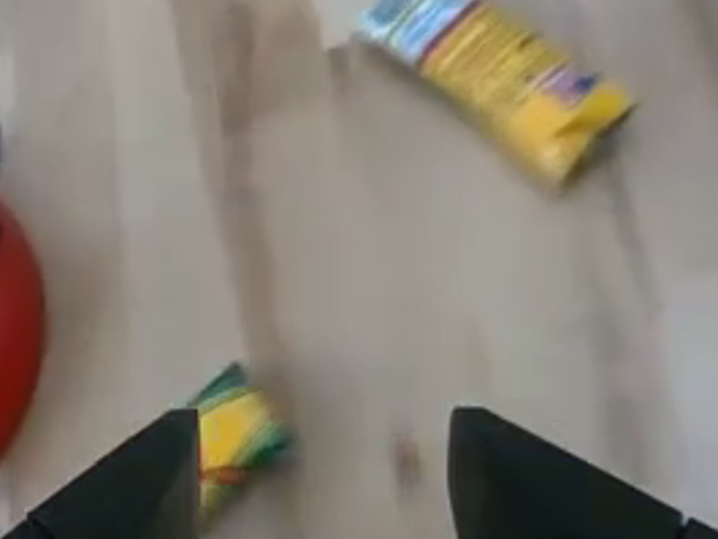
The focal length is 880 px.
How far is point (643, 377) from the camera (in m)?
0.26
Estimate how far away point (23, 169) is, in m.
0.36
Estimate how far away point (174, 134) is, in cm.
33.6
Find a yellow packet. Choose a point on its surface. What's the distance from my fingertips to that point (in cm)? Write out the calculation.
Where the fingertips would meet: at (330, 441), depth ≈ 11.0 cm
Yellow packet: at (491, 63), depth ≈ 28.2 cm
Ahead = object depth − fingertip depth = 28.2 − 11.0 = 17.2 cm
Right of the fingertips ≈ 6.8 cm
Down from the fingertips ≈ -9.1 cm
Straight-line distance = √(ahead² + right² + down²) = √(17.2² + 6.8² + (-9.1)²) = 20.6 cm
